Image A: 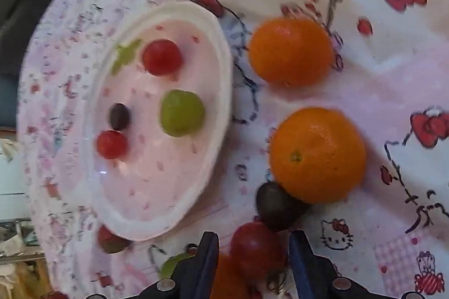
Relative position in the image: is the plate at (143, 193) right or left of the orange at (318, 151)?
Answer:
left
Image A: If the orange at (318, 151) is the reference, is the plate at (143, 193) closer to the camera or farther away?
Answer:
farther
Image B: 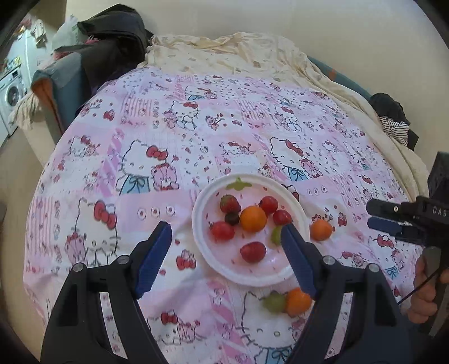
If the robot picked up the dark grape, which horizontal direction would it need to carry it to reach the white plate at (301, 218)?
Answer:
right
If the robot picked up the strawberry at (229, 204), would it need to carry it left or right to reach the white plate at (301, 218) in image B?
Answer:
right
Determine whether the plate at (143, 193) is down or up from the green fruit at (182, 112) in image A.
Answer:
down
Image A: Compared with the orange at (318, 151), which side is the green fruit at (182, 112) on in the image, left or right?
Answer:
left
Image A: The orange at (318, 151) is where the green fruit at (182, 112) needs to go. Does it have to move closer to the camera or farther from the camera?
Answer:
closer
